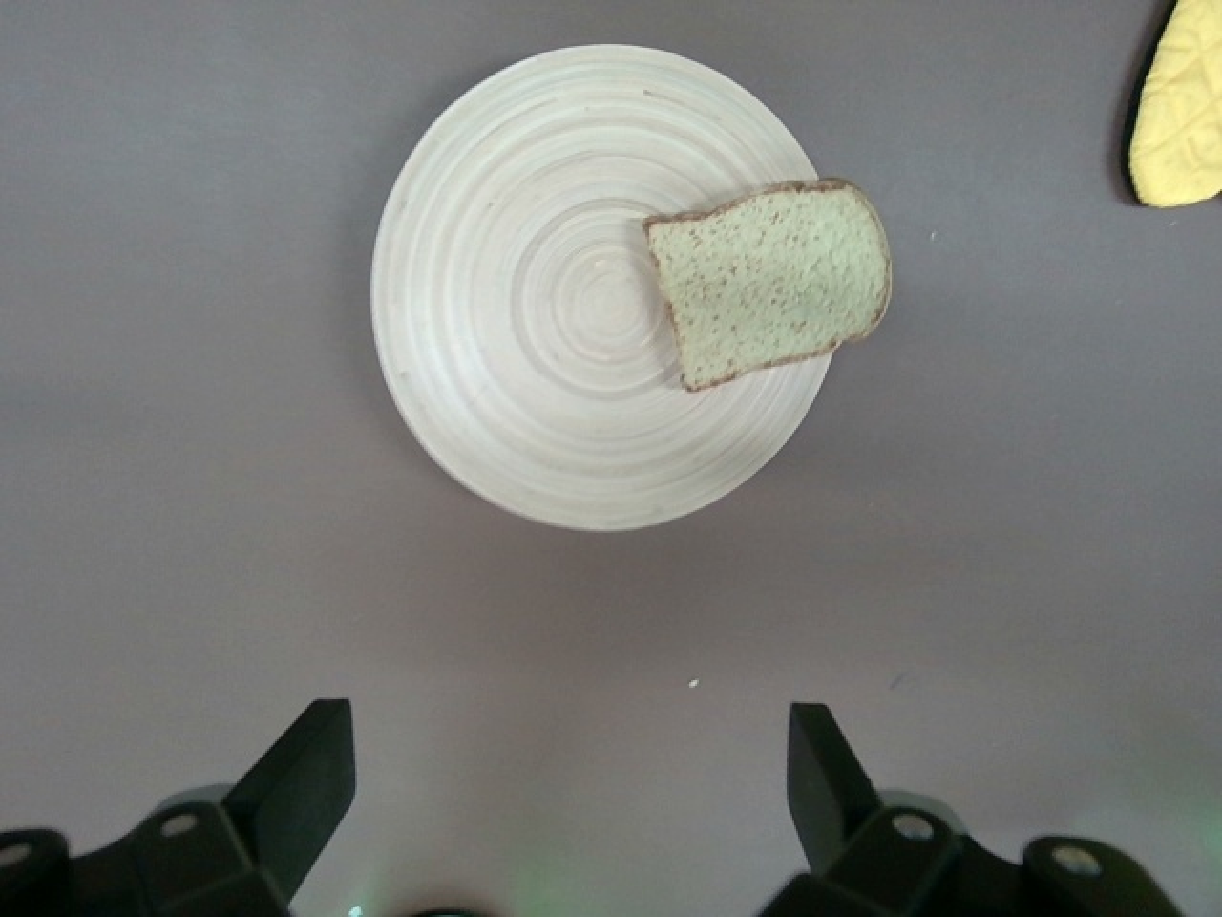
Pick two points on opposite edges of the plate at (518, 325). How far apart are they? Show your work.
True size: about 30.2 cm
Opposite edges: (581, 47), (611, 530)
Size in pixels = sqrt((611 - 581)^2 + (530 - 47)^2) = 484 px
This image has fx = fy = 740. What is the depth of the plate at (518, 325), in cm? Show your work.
Depth = focal length * true size / size in pixels = 740 * 30.2 / 484 = 46.2 cm
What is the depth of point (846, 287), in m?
0.467
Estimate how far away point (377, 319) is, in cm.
45.1
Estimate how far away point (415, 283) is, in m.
0.458
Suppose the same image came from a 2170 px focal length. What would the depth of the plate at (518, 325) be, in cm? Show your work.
Depth = focal length * true size / size in pixels = 2170 * 30.2 / 484 = 135.4 cm
